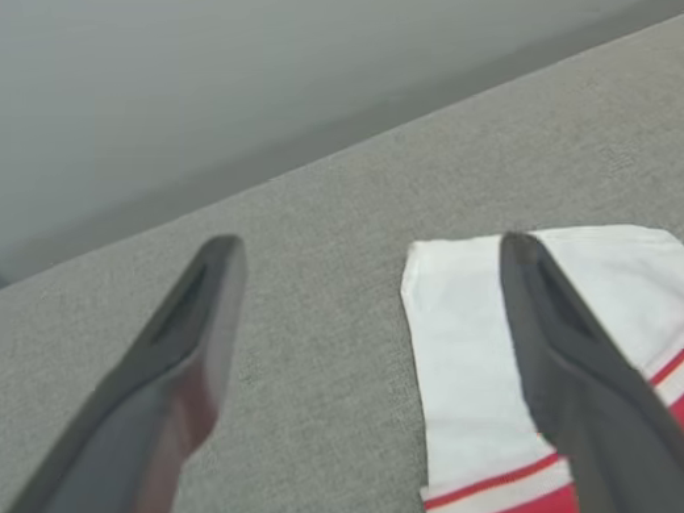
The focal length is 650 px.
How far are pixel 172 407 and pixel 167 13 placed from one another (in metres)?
0.386

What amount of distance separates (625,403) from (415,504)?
0.196 meters

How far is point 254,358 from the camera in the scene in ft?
0.963

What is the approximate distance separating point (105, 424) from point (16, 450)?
0.851ft

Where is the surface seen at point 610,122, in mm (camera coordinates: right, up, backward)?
(139, 69, -326)

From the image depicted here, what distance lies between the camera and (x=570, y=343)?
0.276 ft

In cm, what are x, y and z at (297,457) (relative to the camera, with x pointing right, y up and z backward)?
(-1.8, -8.2, -27.1)

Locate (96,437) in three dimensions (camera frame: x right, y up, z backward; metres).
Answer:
(-0.027, -0.020, -0.073)

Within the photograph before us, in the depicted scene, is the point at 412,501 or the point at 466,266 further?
the point at 466,266

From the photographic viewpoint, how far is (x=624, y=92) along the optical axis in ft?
1.104

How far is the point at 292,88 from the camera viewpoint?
1.612 feet

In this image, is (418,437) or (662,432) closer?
(662,432)

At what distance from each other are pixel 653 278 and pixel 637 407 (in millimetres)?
229

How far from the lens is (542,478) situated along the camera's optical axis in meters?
0.251

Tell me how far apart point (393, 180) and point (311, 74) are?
19.5 centimetres

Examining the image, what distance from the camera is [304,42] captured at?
457 millimetres

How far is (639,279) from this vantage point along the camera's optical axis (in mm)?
281

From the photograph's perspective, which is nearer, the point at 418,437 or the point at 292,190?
the point at 418,437

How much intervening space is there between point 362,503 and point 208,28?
318 mm

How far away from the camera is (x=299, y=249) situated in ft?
1.040

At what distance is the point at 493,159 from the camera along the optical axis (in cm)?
32.3

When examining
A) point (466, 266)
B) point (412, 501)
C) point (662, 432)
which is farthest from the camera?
point (466, 266)

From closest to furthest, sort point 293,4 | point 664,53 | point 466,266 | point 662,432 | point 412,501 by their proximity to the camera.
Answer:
point 662,432 → point 412,501 → point 466,266 → point 664,53 → point 293,4
